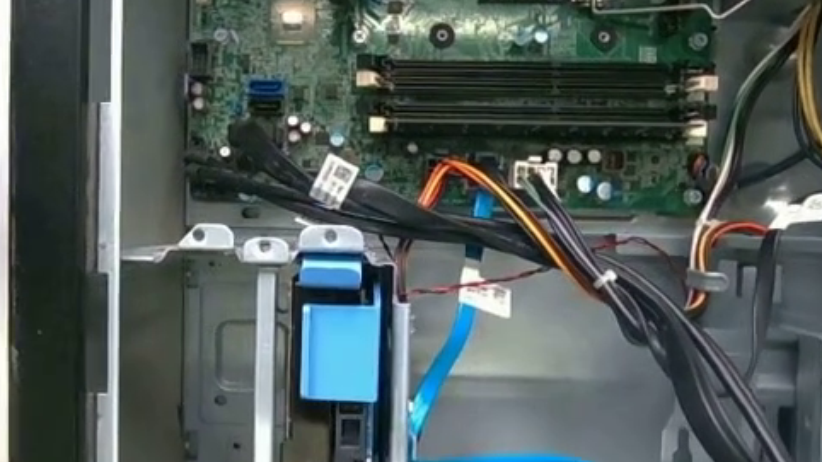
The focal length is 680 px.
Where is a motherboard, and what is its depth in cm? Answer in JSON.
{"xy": [394, 4], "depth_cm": 31.7}
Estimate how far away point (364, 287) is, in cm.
18.9
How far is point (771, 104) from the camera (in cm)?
31.7
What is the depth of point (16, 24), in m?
0.169
